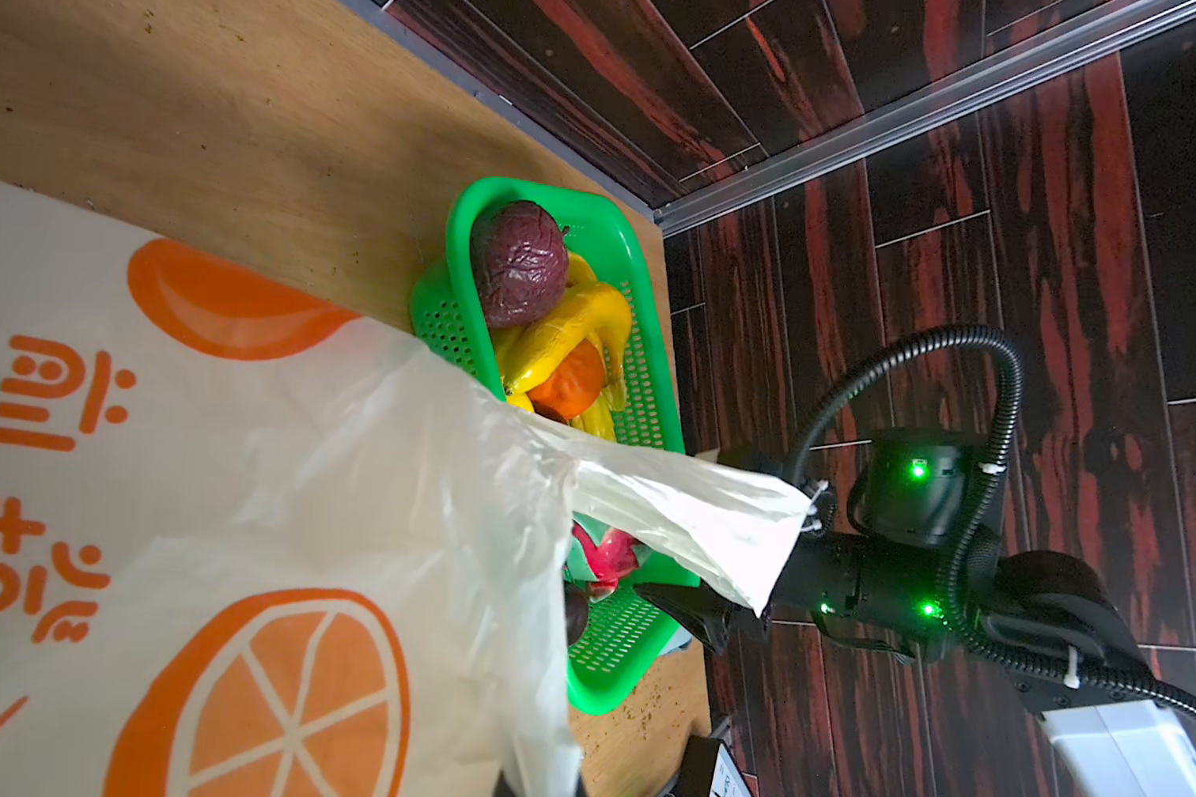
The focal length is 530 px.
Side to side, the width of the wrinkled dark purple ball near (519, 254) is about 65 millimetres.
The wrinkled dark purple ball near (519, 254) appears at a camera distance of 341 millimetres.
